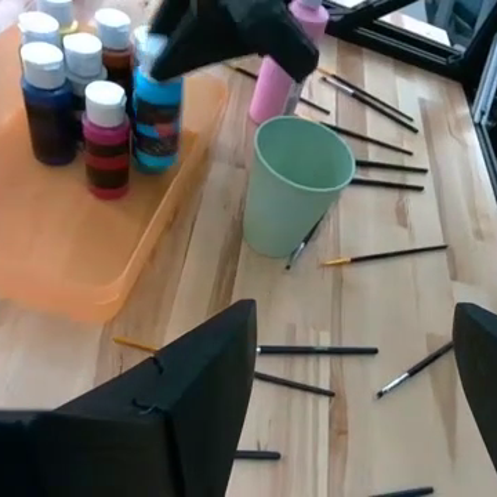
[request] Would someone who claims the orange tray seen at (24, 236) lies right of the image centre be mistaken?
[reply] yes
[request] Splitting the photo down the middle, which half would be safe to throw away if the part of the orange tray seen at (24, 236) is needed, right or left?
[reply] right
